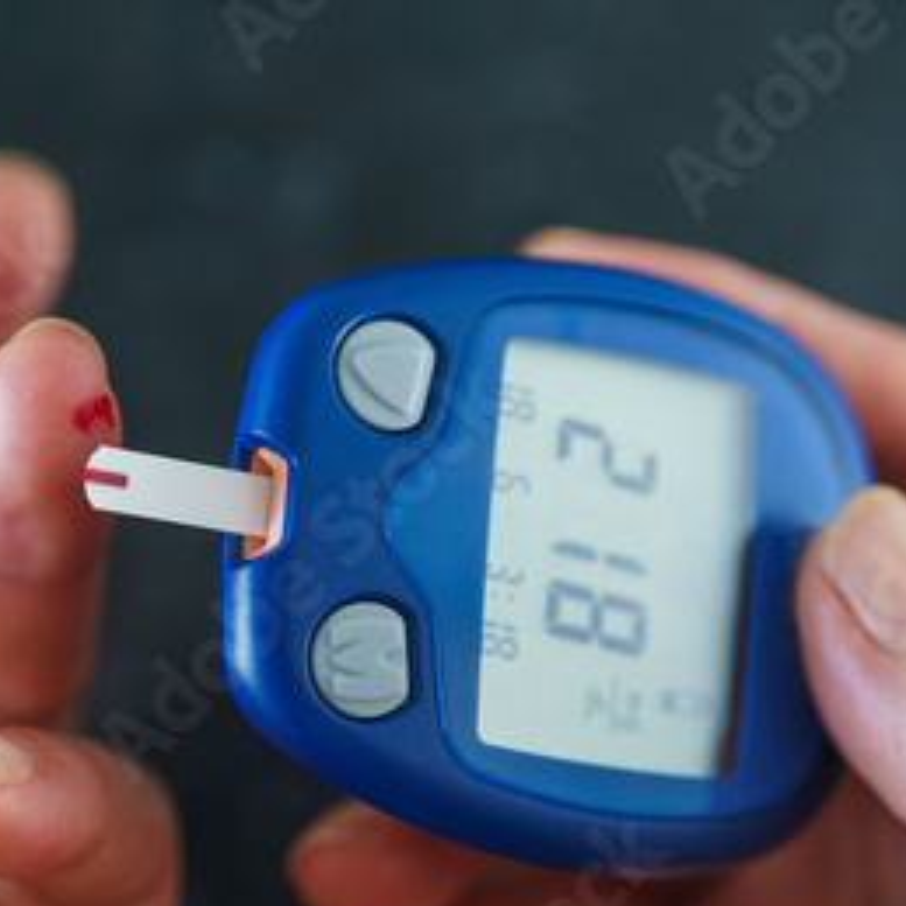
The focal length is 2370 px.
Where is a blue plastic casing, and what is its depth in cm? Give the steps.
Pixel: (442, 561)
Endpoints: (281, 316), (778, 841)
Span in pixels = sqrt((778 - 281)^2 + (841 - 316)^2) = 723 px
Physical span ≈ 7.4 cm
Distance = focal length * physical span / span in pixels = 2370 * 7.4 / 723 = 24.3 cm
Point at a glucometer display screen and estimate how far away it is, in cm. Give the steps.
Pixel: (617, 561)
Endpoints: (613, 767), (620, 355)
Span in pixels = sqrt((620 - 613)^2 + (767 - 355)^2) = 412 px
Physical span ≈ 4.4 cm
Distance = focal length * physical span / span in pixels = 2370 * 4.4 / 412 = 25.3 cm
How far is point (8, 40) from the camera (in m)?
0.324
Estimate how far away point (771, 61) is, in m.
0.340
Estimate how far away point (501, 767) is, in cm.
24.3
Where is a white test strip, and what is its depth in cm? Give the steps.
Pixel: (180, 491)
Endpoints: (89, 473), (267, 508)
Span in pixels = sqrt((267 - 89)^2 + (508 - 473)^2) = 181 px
Physical span ≈ 1.8 cm
Distance = focal length * physical span / span in pixels = 2370 * 1.8 / 181 = 23.6 cm
